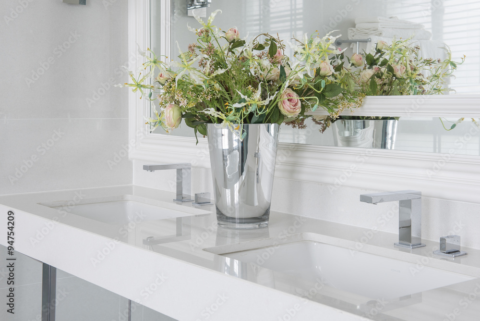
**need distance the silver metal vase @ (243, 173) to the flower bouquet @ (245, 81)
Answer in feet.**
Around 0.7 feet, point to point.

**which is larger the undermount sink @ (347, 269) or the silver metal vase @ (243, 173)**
Going with the undermount sink.

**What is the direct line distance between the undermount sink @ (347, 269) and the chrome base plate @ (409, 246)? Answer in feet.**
Somewhere around 0.4 feet.

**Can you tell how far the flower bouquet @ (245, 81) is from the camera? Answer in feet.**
Somewhere near 5.5 feet.

